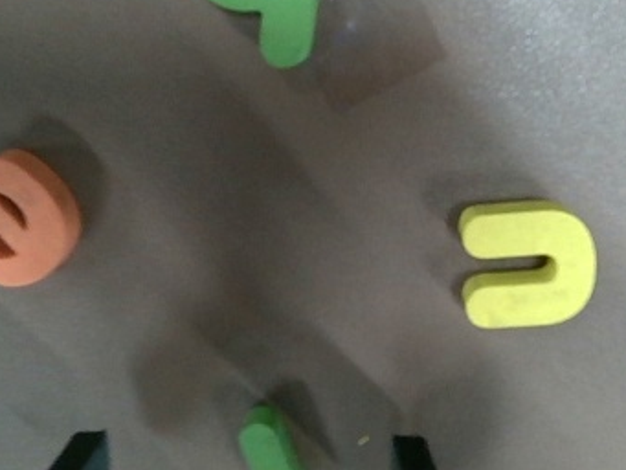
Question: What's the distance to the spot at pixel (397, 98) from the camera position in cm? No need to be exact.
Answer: 13

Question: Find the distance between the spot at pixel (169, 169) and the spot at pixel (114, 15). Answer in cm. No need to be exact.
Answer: 3

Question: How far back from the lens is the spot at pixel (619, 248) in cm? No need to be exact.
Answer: 14

